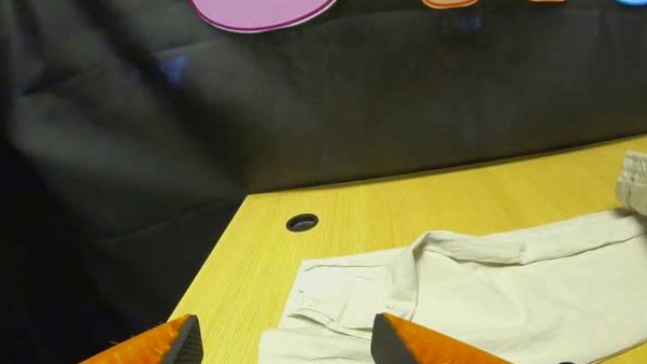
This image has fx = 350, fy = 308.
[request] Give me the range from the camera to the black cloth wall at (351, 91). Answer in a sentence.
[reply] The range from the camera to the black cloth wall at (351, 91) is 53.7 cm.
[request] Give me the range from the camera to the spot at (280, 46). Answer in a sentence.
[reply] The range from the camera to the spot at (280, 46) is 49.9 cm.
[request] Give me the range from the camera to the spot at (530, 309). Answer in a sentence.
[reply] The range from the camera to the spot at (530, 309) is 27.3 cm.
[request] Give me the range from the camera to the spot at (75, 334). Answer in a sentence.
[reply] The range from the camera to the spot at (75, 334) is 55.8 cm.
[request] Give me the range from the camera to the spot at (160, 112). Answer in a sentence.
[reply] The range from the camera to the spot at (160, 112) is 54.4 cm.
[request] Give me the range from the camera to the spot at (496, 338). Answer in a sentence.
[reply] The range from the camera to the spot at (496, 338) is 25.4 cm.
